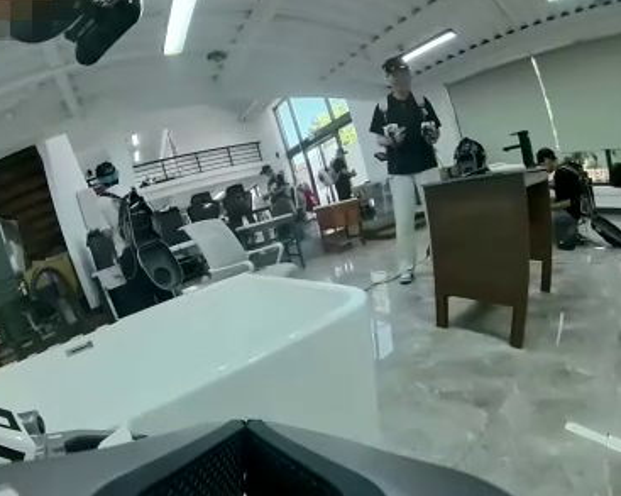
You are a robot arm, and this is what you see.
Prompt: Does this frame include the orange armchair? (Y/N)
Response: N.

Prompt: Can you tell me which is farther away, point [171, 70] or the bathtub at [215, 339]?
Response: point [171, 70]

